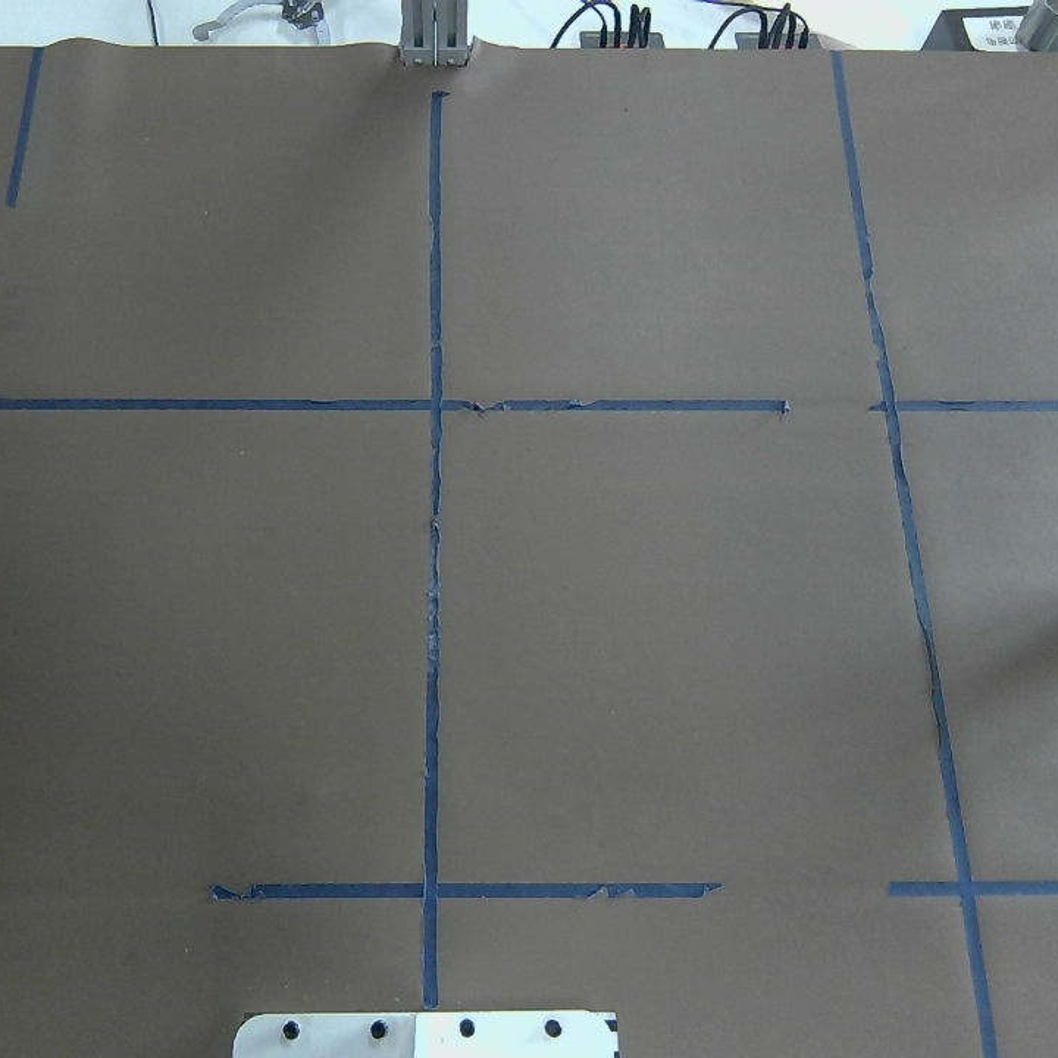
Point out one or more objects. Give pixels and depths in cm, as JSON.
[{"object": "metal cup", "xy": [1042, 27], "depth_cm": 107.9}, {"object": "aluminium frame post", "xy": [434, 31], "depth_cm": 99.1}]
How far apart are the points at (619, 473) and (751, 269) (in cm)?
24.4
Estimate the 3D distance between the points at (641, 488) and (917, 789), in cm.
31.6
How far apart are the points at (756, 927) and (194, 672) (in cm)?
46.6
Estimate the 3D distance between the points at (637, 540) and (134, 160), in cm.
60.0
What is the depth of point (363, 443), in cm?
88.8
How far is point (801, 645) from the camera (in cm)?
82.5
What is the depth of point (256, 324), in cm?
92.5
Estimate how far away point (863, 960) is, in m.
0.74
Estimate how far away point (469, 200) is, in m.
0.98
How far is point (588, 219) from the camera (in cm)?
97.0
